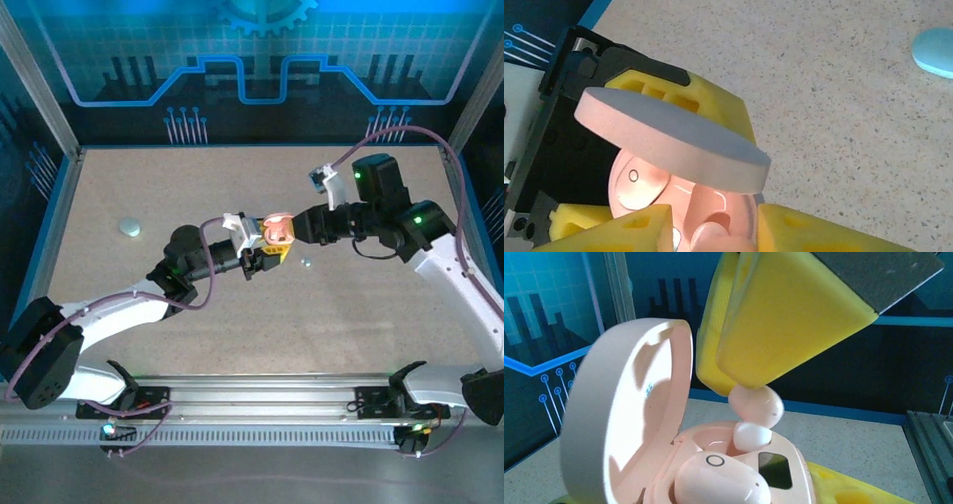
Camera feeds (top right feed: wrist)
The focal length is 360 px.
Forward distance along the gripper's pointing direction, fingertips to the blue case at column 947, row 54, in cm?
About 24.0cm.

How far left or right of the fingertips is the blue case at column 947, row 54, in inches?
Around 8.5in right.

